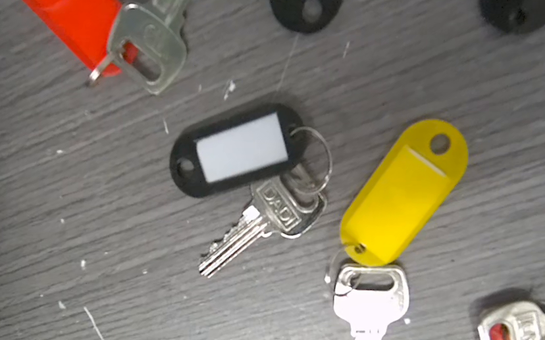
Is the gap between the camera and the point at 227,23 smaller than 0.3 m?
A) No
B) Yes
B)
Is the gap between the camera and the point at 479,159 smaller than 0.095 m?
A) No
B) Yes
A)
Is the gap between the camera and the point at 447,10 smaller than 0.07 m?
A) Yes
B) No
B)
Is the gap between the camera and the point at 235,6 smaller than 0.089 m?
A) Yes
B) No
B)
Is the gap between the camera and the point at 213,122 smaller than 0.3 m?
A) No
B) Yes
B)
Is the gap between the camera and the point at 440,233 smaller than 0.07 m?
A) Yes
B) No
B)
